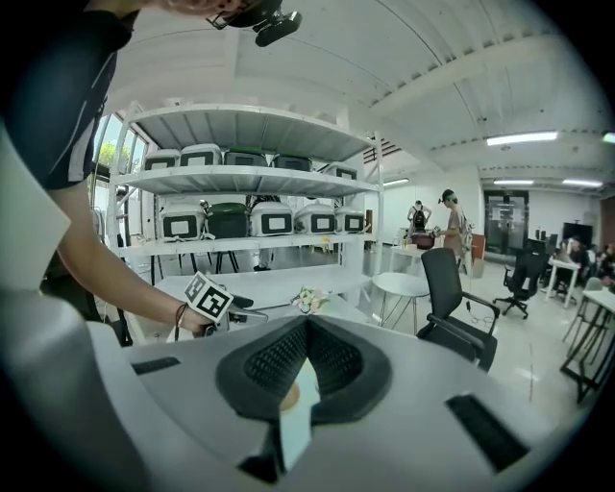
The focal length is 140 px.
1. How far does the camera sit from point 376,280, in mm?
around 1109 mm
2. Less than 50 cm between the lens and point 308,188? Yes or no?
no
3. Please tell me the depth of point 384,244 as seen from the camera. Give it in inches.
around 192.0 in
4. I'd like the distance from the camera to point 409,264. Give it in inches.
around 107.6 in
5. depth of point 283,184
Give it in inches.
around 41.8 in
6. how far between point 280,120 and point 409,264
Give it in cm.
around 334.7 cm
